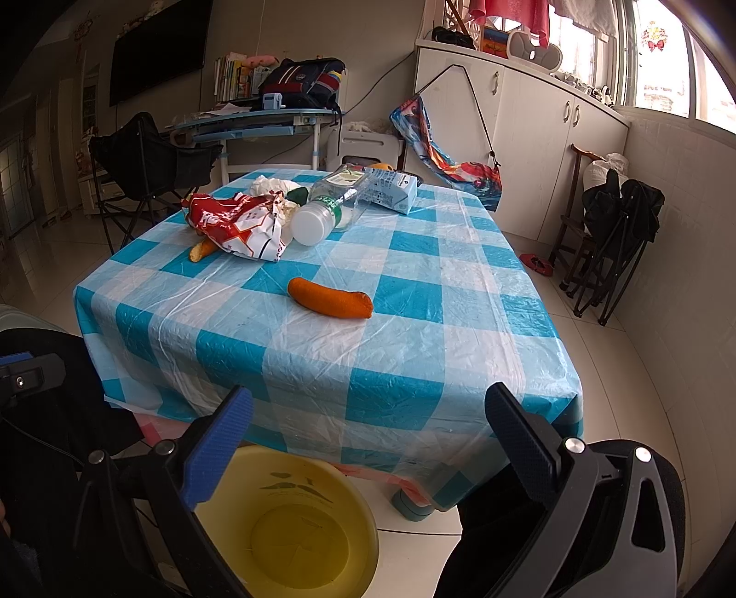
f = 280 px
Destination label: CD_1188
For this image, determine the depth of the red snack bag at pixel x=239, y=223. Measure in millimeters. 238mm
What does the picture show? A two-jawed gripper faces a table in a home, with an orange carrot-like item, a plastic bottle and crumpled packaging on it.
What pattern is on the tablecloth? Blue and white checks
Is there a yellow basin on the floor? Yes, there is.
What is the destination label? The destination label is CD_1188.
